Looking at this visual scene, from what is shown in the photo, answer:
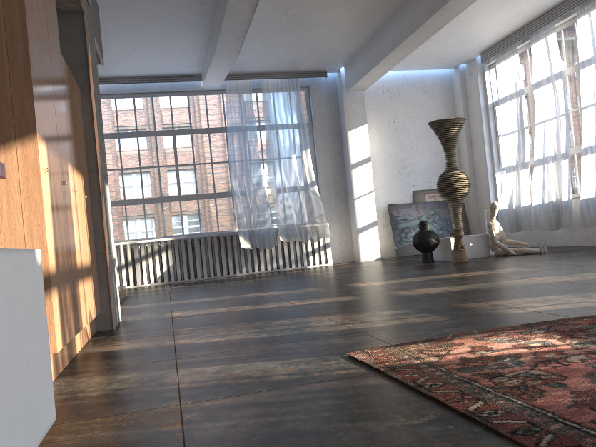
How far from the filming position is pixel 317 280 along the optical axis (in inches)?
341

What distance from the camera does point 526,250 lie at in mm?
9611

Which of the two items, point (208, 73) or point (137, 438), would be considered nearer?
point (137, 438)

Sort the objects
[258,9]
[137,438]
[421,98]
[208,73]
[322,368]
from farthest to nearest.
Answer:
1. [421,98]
2. [208,73]
3. [258,9]
4. [322,368]
5. [137,438]

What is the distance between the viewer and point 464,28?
35.8 feet

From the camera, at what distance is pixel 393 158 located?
44.3ft

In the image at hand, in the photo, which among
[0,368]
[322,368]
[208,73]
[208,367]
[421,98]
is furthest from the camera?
[421,98]

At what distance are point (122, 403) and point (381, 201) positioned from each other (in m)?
11.1

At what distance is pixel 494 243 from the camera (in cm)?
991

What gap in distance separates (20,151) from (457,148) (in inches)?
463

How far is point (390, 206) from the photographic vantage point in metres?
13.3

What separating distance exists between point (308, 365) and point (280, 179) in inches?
384

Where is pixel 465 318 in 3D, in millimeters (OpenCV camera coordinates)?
(1051, 600, 3923)

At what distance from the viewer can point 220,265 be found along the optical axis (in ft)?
40.5

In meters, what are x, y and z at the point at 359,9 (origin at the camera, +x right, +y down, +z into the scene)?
(0.93, -3.25, 9.56)

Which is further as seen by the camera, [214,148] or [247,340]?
[214,148]

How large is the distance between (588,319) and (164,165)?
10.2 metres

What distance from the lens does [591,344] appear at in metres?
2.69

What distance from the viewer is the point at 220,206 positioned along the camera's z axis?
12693mm

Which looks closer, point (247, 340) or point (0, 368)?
point (0, 368)

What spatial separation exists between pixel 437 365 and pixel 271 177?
1016cm

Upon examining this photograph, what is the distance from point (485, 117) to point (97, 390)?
11447mm

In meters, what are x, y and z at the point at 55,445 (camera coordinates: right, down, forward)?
(-0.81, 0.75, 2.17)
